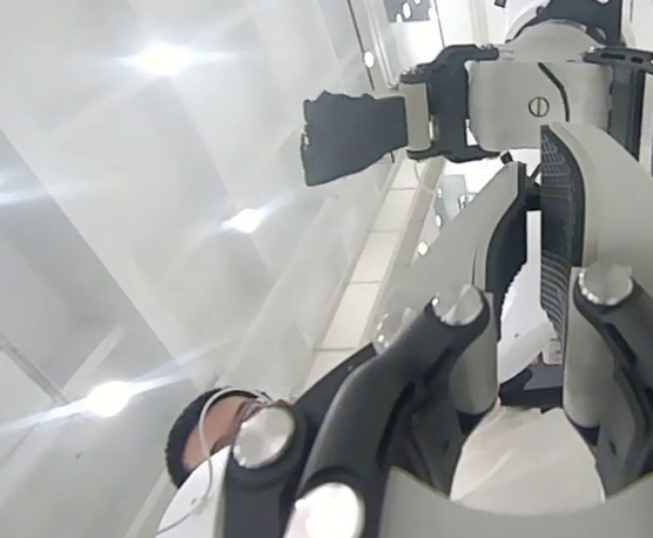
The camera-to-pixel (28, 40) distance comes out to 4.11m.
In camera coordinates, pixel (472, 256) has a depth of 0.10m.
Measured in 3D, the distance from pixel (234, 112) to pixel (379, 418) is 5.56m.
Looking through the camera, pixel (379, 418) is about 0.08m away.
